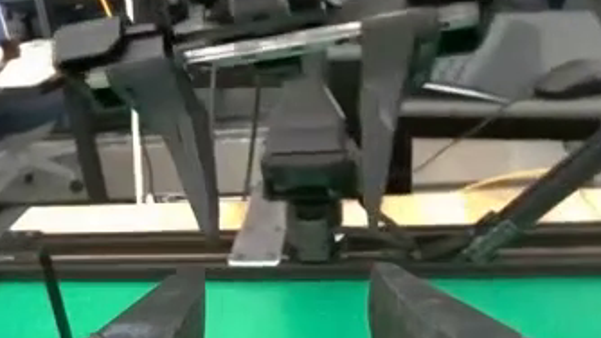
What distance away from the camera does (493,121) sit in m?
0.790

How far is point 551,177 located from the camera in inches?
20.30

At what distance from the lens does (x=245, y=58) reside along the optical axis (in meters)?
0.245

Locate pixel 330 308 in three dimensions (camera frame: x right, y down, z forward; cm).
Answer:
(2.5, 12.4, 51.8)

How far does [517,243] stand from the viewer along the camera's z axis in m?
0.573

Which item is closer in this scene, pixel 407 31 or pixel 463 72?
pixel 407 31

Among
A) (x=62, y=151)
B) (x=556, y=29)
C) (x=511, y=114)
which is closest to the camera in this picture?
(x=511, y=114)

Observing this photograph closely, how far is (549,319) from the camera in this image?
49.1 cm

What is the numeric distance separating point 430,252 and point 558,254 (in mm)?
114

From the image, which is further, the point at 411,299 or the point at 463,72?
the point at 463,72

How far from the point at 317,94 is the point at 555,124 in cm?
39.5

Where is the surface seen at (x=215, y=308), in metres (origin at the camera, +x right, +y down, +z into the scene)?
(-0.080, 0.129, 0.529)

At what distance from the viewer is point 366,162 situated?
22.7cm

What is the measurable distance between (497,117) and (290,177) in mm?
380

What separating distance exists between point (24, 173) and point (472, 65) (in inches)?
105.09

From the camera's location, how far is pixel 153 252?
60.7cm

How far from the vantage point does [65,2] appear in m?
3.179

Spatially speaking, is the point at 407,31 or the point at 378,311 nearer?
the point at 378,311

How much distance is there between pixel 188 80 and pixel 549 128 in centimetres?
63.8

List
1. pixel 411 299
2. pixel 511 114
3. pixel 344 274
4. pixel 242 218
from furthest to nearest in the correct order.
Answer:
pixel 511 114 → pixel 242 218 → pixel 344 274 → pixel 411 299

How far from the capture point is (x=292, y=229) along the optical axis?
560 mm

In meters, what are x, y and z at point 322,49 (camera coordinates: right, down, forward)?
(0.008, -0.049, 0.244)

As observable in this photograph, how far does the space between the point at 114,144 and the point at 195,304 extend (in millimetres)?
2977
